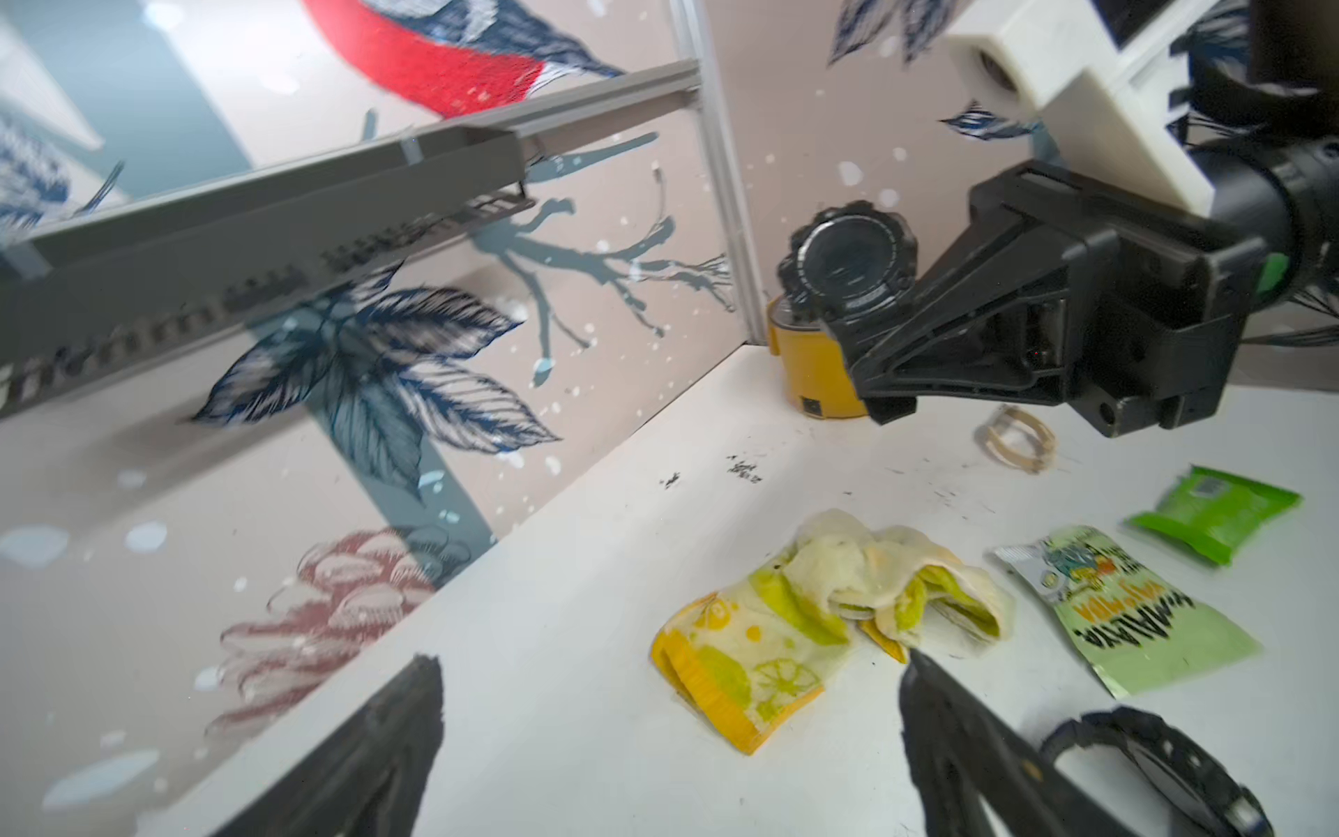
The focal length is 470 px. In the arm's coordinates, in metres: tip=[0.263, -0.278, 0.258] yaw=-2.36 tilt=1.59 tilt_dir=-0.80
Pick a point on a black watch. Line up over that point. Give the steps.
Black watch: at (849, 261)
Spot straight below the gripper: below the picture
Error right in the picture ≈ 0.089 m
Error up in the picture ≈ 0.138 m
Picture right, in the arm's axes = (cos(yaw), sin(yaw)) = (cos(-2.36), sin(-2.36)) = (-0.710, -0.704)
Picture up, in the arm's axes = (-sin(yaw), cos(yaw)) = (0.704, -0.710)
Move = error right · picture right + error up · picture up = 0.089 · (-0.710, -0.704) + 0.138 · (0.704, -0.710) = (0.034, -0.161) m
New position = tip + move = (0.263, -0.278) + (0.034, -0.161) = (0.297, -0.439) m
Length of the move = √(0.034² + (-0.161)²) = 0.165 m
Already lined up (within 0.02 m)? 0.165 ≥ 0.02, so no
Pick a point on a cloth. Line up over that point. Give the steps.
Cloth: at (796, 625)
Spot straight below the gripper: below the picture
Error right in the picture ≈ 0.032 m
Error up in the picture ≈ 0.195 m
Picture right, in the arm's axes = (cos(yaw), sin(yaw)) = (cos(-2.36), sin(-2.36)) = (-0.710, -0.704)
Picture up, in the arm's axes = (-sin(yaw), cos(yaw)) = (0.704, -0.710)
Move = error right · picture right + error up · picture up = 0.032 · (-0.710, -0.704) + 0.195 · (0.704, -0.710) = (0.115, -0.161) m
New position = tip + move = (0.263, -0.278) + (0.115, -0.161) = (0.378, -0.439) m
Length of the move = √(0.115² + (-0.161)²) = 0.198 m
Already lined up (within 0.02 m)? 0.198 ≥ 0.02, so no
